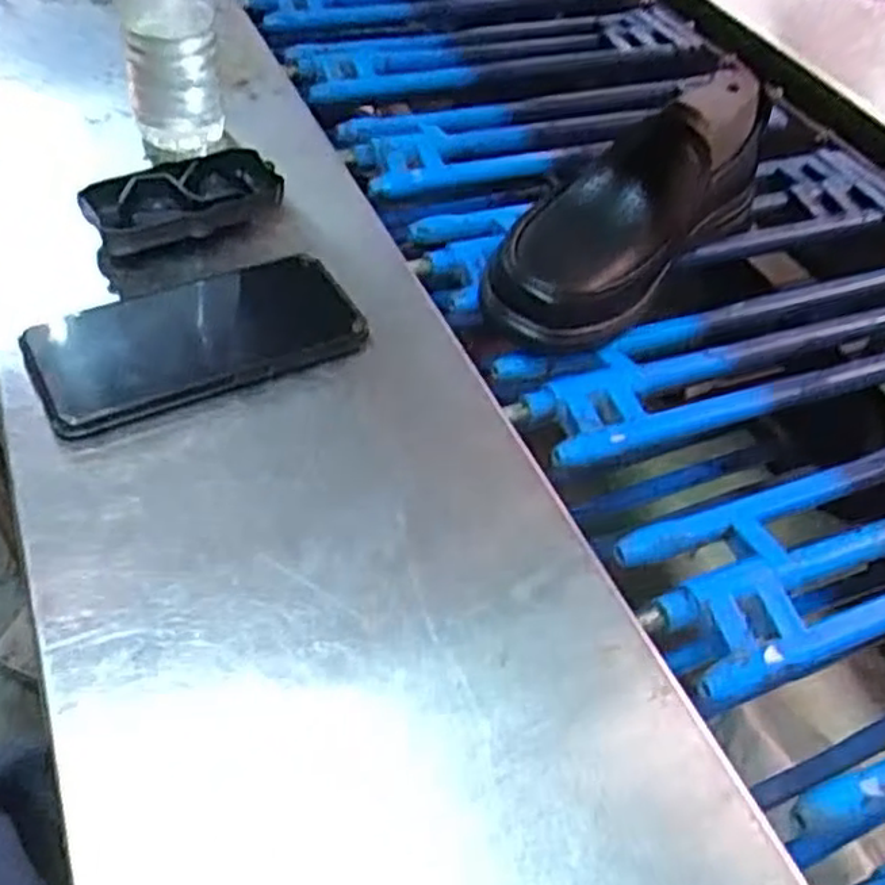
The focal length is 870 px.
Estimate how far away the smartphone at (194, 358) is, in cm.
44.6
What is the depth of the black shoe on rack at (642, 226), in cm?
56.1
